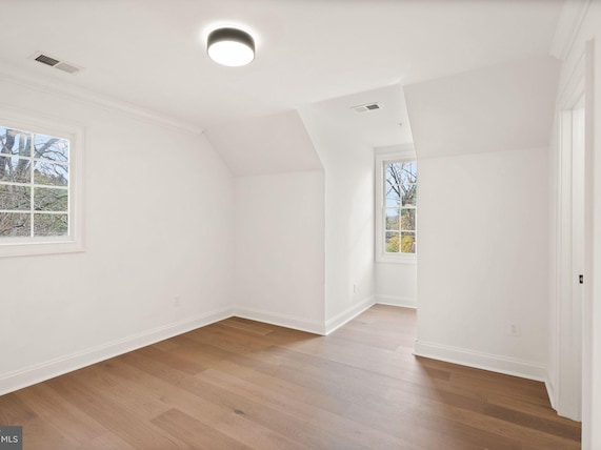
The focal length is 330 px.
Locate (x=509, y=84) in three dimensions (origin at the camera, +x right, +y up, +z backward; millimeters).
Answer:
(1594, 1072, -2579)

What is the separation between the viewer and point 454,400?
2548 millimetres

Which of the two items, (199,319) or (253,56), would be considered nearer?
(253,56)

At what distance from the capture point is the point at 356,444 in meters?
2.02

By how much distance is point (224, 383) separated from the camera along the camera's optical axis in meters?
2.75

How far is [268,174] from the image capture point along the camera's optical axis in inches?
174

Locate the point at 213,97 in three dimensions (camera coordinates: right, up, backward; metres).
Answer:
(-0.85, 1.23, -3.13)

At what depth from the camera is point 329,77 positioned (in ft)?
8.91

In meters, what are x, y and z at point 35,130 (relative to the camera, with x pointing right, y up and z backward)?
(-2.26, 0.80, -2.70)

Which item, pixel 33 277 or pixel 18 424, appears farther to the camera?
pixel 33 277

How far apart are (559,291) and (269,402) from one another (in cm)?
221

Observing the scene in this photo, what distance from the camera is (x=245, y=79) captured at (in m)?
2.74

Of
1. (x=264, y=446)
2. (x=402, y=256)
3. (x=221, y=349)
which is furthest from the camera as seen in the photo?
(x=402, y=256)

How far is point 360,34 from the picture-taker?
81.4 inches

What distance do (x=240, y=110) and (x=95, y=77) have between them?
136cm

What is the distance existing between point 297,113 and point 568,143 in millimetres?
2279

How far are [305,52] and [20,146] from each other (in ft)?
8.09

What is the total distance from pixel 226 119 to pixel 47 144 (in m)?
1.78

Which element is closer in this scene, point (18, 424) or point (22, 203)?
point (18, 424)

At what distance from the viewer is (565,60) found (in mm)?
2175

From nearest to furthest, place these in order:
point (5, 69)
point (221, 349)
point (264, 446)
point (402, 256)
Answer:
point (264, 446) → point (5, 69) → point (221, 349) → point (402, 256)

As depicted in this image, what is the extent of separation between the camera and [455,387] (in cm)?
275

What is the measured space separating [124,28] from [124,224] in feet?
6.47
